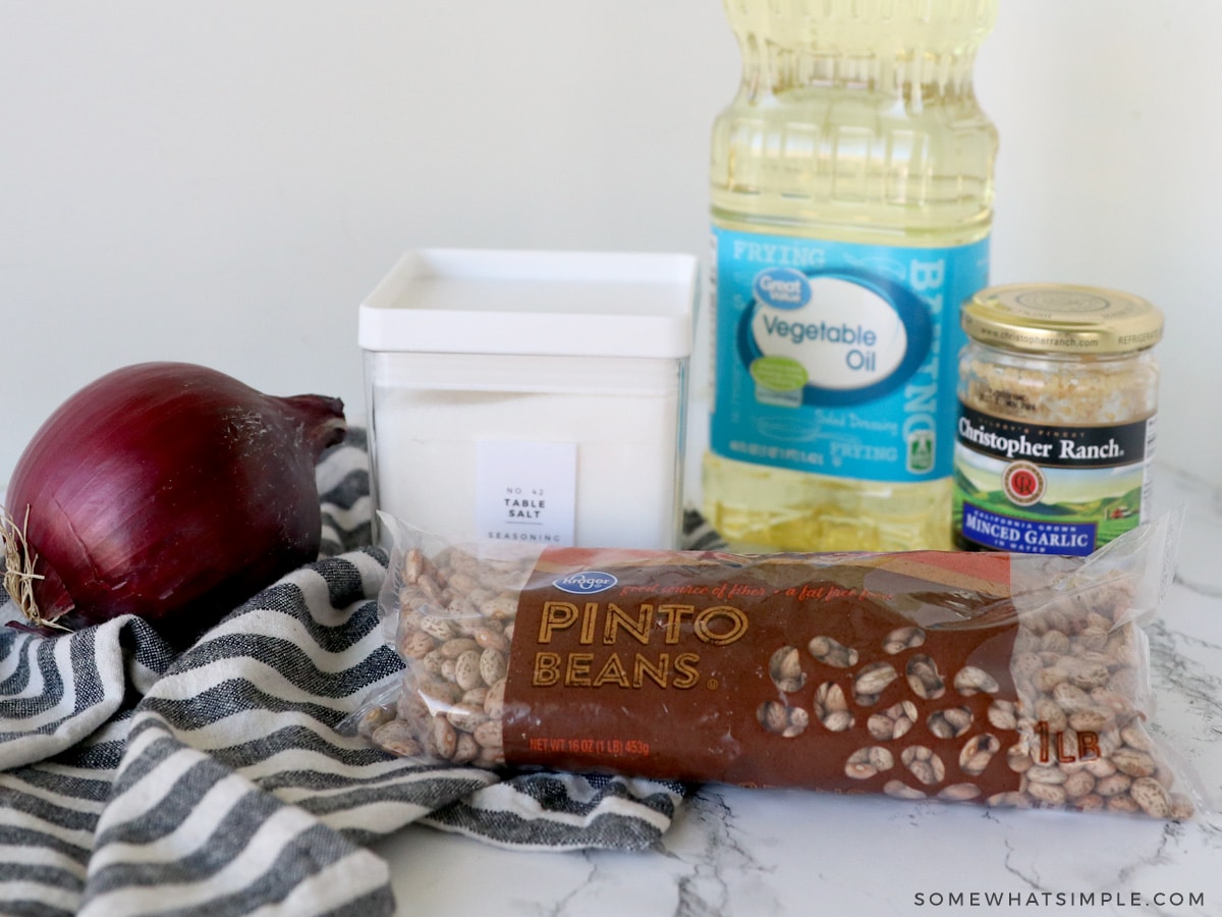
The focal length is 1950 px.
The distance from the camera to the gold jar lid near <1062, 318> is 611 millimeters.
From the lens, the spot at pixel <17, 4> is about 739 millimeters away.
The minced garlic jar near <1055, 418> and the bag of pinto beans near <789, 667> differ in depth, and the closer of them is the bag of pinto beans.
